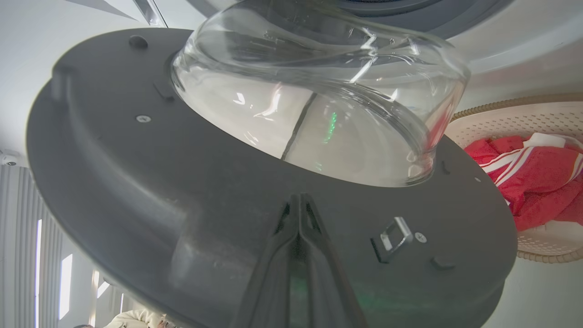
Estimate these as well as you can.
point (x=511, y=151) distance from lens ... 355 millimeters
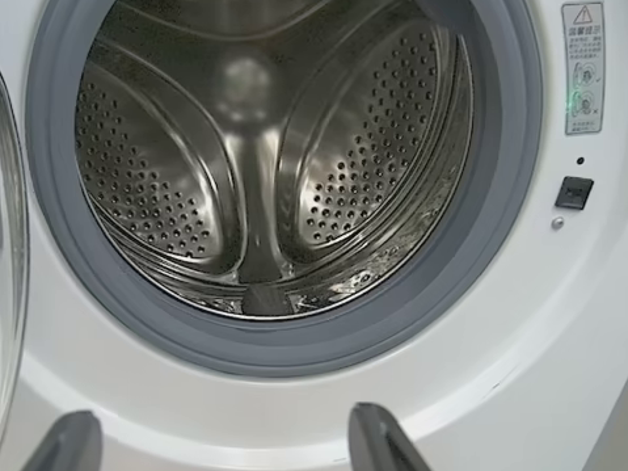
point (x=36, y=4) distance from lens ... 352 millimeters
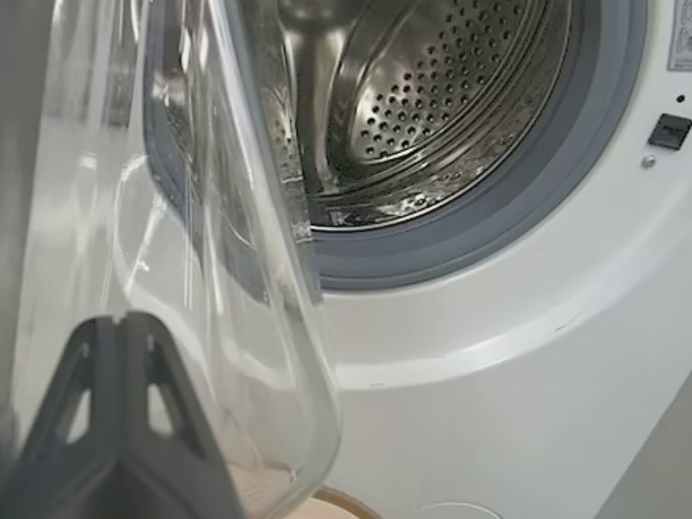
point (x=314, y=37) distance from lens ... 816 millimeters
